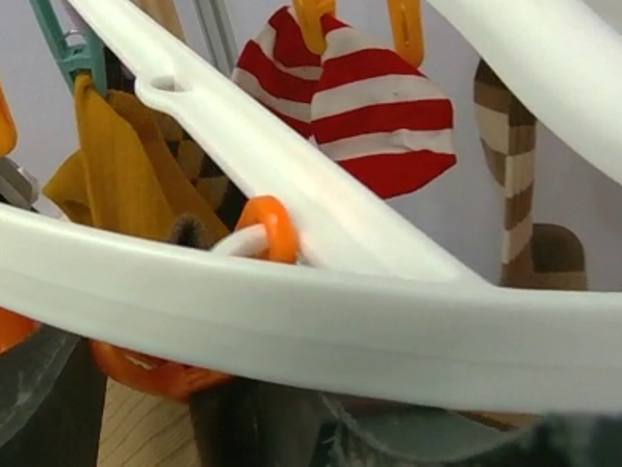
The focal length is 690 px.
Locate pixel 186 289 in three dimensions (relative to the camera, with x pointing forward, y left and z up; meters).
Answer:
(0.093, 0.017, -0.008)

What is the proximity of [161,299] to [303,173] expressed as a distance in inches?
1.45

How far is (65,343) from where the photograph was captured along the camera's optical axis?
0.10 metres

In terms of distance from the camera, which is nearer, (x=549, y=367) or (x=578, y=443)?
(x=578, y=443)

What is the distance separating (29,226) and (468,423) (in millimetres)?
66

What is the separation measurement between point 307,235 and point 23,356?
48mm

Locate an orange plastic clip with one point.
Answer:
(154,374)

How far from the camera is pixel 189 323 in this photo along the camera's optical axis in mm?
94

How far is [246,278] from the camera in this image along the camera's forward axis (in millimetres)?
91

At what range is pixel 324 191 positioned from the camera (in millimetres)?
117

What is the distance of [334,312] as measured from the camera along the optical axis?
0.09 metres

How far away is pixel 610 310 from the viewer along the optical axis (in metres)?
0.09

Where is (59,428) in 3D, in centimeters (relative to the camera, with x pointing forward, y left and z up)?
(8.4, 3.2, -2.5)

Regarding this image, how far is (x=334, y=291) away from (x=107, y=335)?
1.37 inches

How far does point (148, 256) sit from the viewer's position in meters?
0.09

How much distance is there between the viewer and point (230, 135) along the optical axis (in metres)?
0.13

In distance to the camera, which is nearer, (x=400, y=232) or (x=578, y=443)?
(x=578, y=443)
